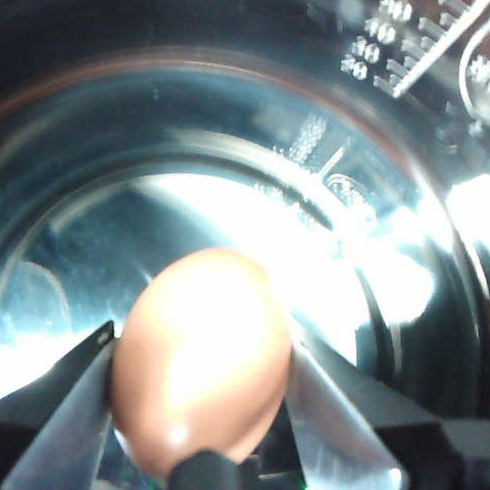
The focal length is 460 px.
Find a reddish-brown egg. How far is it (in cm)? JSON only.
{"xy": [202, 306], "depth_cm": 10.7}
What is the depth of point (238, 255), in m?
0.123
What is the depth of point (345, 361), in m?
0.110
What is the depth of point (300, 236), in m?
0.164
